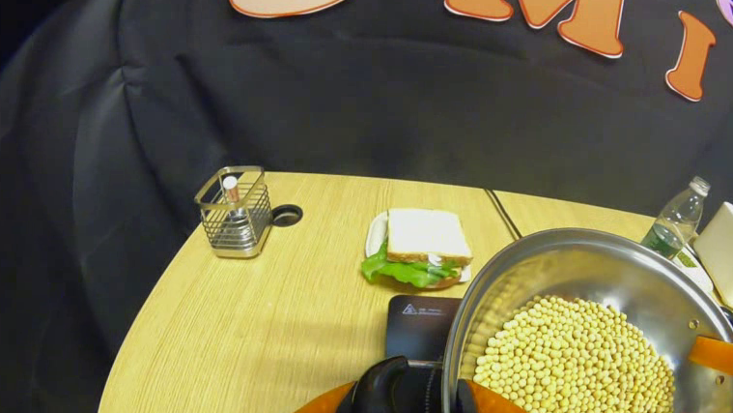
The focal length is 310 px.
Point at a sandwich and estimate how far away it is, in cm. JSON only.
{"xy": [417, 251], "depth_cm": 36.3}
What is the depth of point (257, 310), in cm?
31.6
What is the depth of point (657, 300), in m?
0.199
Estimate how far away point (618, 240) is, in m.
0.207
